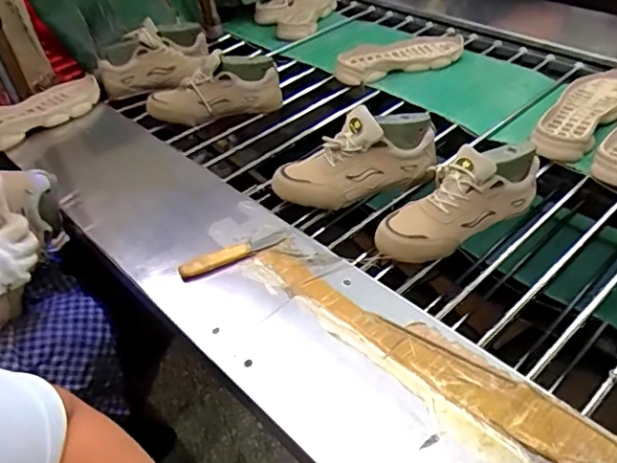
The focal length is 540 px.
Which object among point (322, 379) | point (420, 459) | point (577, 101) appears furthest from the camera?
point (577, 101)

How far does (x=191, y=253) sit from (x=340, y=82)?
587mm

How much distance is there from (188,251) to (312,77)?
24.88 inches

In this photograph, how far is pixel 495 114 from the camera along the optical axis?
116.5cm

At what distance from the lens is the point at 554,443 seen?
1.834 ft

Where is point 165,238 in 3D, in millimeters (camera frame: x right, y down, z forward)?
(-232, 12, 883)

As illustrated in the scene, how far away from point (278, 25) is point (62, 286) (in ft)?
2.830

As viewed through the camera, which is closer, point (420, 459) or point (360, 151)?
point (420, 459)

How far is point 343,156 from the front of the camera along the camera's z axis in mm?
895

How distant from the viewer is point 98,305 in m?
0.948

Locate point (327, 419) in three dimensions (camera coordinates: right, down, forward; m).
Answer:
(0.022, 0.212, 0.609)

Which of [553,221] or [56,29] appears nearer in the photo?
[56,29]

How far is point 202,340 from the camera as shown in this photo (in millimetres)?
715

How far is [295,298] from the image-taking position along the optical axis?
2.460 ft

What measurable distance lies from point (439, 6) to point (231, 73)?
757 mm

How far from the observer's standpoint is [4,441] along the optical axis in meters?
0.304

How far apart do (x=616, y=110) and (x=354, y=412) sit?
0.805m

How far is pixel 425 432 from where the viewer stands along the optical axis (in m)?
0.585

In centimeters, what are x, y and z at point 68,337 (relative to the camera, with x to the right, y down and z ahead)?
(-40.4, 17.8, 92.1)

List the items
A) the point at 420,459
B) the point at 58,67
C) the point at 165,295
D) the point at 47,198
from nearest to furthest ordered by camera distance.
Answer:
1. the point at 420,459
2. the point at 165,295
3. the point at 47,198
4. the point at 58,67

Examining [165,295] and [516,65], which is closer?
[165,295]

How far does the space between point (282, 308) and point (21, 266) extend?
40.6 cm

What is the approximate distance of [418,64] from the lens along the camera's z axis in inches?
49.68
